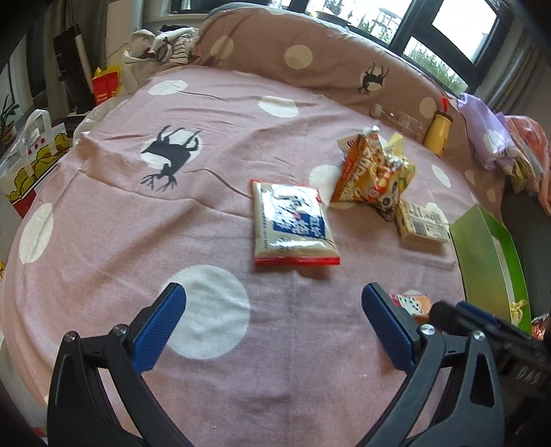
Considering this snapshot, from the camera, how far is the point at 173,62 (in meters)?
0.357

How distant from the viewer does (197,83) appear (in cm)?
30.5

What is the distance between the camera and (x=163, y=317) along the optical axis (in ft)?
0.261

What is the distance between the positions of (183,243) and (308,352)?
0.128 m

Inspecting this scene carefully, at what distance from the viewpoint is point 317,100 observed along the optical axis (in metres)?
0.377

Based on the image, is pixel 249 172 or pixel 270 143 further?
pixel 270 143

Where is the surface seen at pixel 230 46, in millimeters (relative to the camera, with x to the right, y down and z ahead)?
(-112, -444, 375)

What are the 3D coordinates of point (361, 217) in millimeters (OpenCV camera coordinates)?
(99, -9, 229)

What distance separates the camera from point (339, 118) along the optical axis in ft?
1.154

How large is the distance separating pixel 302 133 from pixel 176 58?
0.404 meters

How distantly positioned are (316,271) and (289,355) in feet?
0.245

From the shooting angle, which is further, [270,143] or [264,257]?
[270,143]

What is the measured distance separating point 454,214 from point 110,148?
21.96 inches

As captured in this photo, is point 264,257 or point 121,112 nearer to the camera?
point 264,257

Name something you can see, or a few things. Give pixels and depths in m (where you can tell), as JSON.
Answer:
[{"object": "orange panda bag", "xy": [365, 175], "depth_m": 0.199}, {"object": "cream cracker pack", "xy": [422, 222], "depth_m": 0.231}, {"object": "white-and-blue packet", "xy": [293, 224], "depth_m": 0.183}, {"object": "green box", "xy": [489, 254]}]

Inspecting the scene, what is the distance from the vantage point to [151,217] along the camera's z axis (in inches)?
6.18

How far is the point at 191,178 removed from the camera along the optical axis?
0.188 m

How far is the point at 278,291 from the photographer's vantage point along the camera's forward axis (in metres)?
0.158
